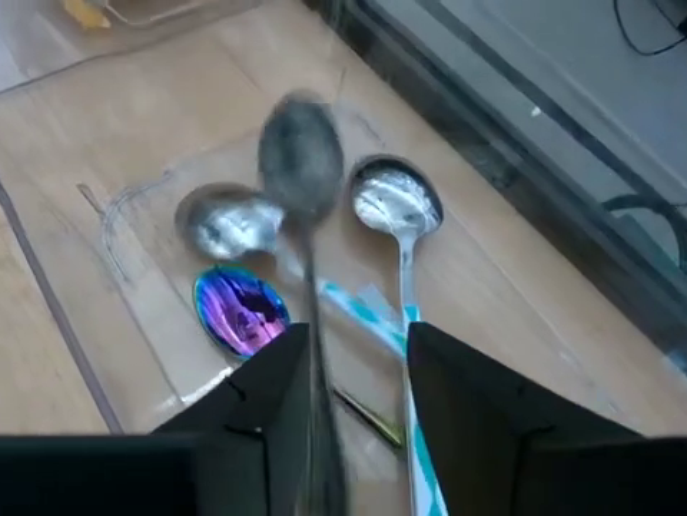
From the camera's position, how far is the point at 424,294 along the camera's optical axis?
0.20 m

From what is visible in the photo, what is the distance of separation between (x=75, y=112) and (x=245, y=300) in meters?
0.14

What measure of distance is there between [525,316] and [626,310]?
0.160ft

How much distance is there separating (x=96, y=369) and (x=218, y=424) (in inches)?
5.50

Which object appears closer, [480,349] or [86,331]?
[86,331]

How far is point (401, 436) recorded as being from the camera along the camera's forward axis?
6.73 inches

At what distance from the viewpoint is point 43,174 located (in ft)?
0.67

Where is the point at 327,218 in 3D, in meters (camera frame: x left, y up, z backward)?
(0.008, 0.018, -0.215)

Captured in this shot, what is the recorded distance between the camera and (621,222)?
22.7cm

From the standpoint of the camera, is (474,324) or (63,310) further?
(474,324)

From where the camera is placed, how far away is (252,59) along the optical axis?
10.06 inches

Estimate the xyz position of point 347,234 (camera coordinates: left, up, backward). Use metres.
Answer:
(-0.001, 0.011, -0.215)

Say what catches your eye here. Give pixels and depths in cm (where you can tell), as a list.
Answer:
- blurred silver metal spoon [299, 136]: 21.9 cm
- clear plastic tray [67, 230]

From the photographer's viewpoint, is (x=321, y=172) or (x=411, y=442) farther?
(x=321, y=172)

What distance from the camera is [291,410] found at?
0.240 ft

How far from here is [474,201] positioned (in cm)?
23.6

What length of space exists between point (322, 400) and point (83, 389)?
91 mm

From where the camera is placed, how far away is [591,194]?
232 mm
